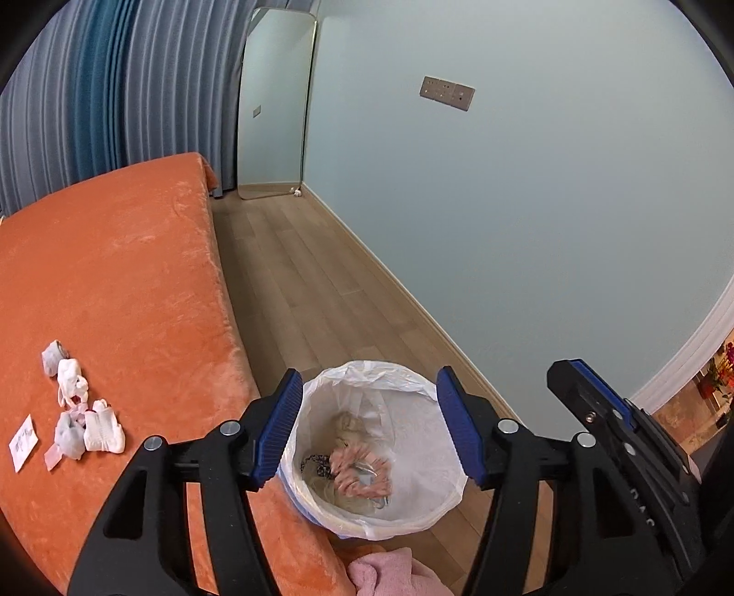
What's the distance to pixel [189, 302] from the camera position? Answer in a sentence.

I'd estimate 45.2 centimetres.

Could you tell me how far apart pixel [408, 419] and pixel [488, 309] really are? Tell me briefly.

Looks like 62.5 centimetres.

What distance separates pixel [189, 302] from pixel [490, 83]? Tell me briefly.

Looks like 102.2 centimetres.

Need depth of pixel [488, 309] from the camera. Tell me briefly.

Depth: 93.1 centimetres.

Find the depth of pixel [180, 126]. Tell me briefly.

Maybe 125.1 centimetres.

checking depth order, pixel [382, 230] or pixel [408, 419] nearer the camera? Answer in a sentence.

Pixel [408, 419] is nearer.

